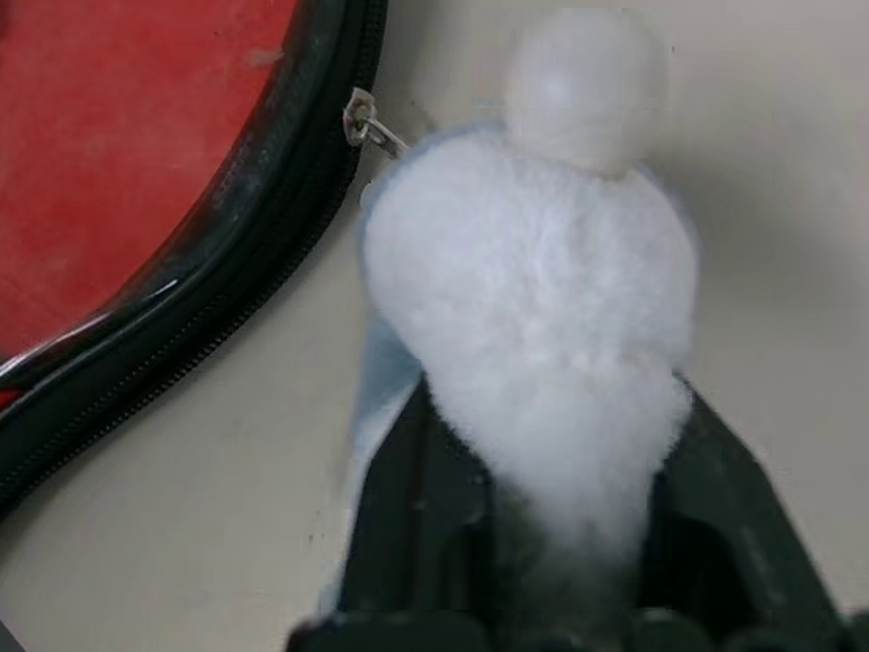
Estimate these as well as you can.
### How much distance lies between the white ball located at (587, 80) and the white fluffy charm located at (528, 253), point to point, in mm? Use a full sentence.
The white fluffy charm located at (528, 253) lies at a distance from the white ball located at (587, 80) of about 19 millimeters.

### How far off is the zip slider from whoever took this picture, in mm? Use a full sentence.
In this image, the depth of the zip slider is roughly 140 millimeters.

### How broad is the white ball, in mm? Use a full sentence.
A grasp on the white ball requires a jaw opening of about 18 millimeters.

